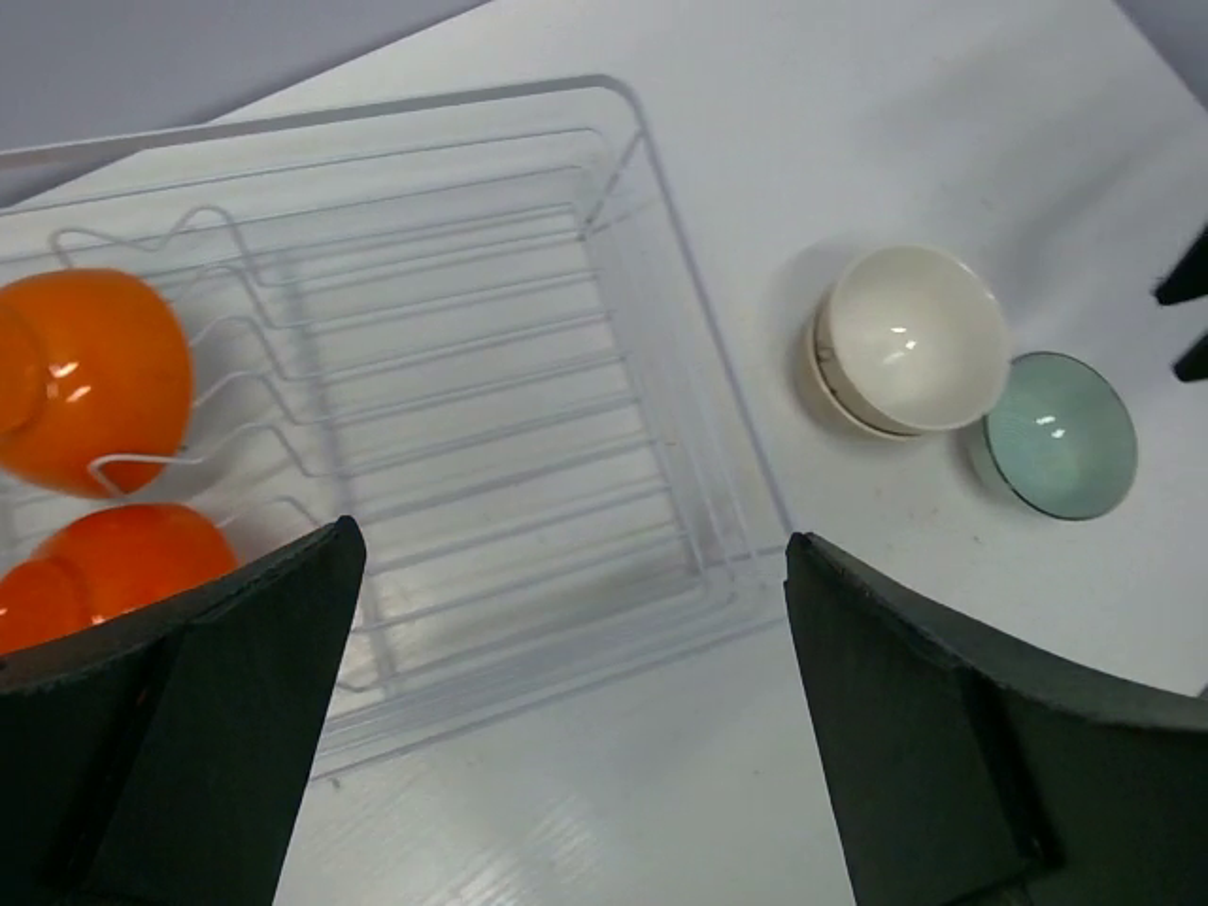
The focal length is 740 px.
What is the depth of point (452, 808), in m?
0.407
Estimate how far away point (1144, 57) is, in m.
0.652
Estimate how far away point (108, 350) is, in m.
0.335
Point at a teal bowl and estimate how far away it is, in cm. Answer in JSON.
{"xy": [1054, 444], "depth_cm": 50.6}
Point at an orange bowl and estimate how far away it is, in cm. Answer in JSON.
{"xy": [95, 348], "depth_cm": 33.2}
